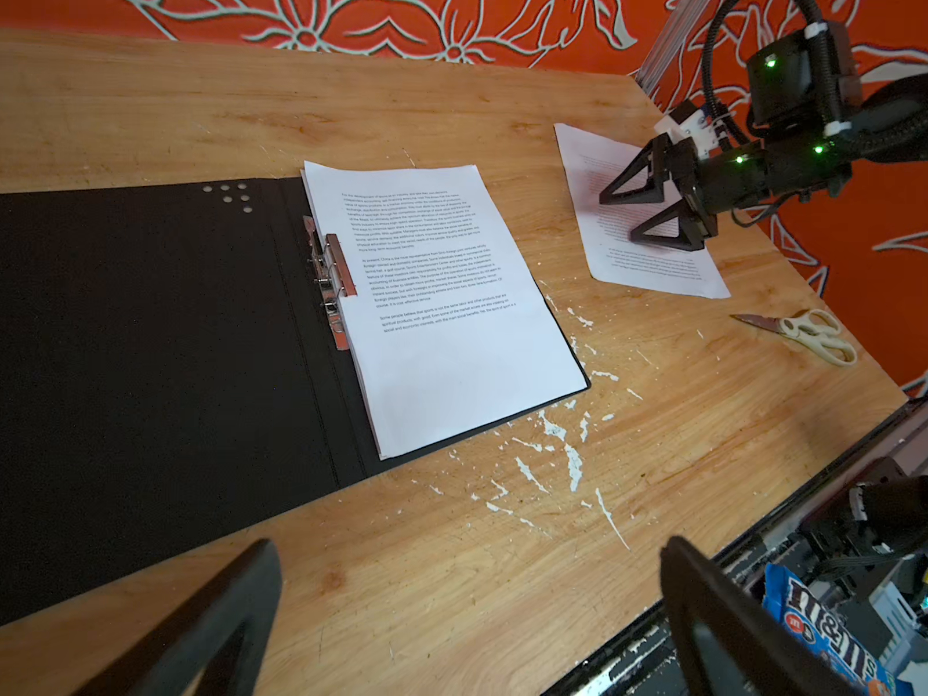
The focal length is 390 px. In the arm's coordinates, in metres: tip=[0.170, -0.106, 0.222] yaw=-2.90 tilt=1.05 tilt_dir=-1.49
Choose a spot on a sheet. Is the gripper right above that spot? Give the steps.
Sheet: pixel (460, 351)
Going straight down, the gripper lands at: (378, 584)
Error right in the image ~ 0.057 m
Error up in the image ~ 0.178 m
Image right, in the arm's axes = (cos(yaw), sin(yaw)) = (cos(-2.90), sin(-2.90)) = (-0.971, -0.239)
Image up, in the arm's axes = (-sin(yaw), cos(yaw)) = (0.239, -0.971)
Move = error right * image right + error up * image up = 0.057 * (-0.971, -0.239) + 0.178 * (0.239, -0.971) = (-0.013, -0.186) m
Target = tip + move = (0.170, -0.106) + (-0.013, -0.186) = (0.157, -0.292) m
Distance to move = sqrt((-0.013)**2 + (-0.186)**2) = 0.186 m
Lined up (within 0.02 m)? 0.186 >= 0.02, so no
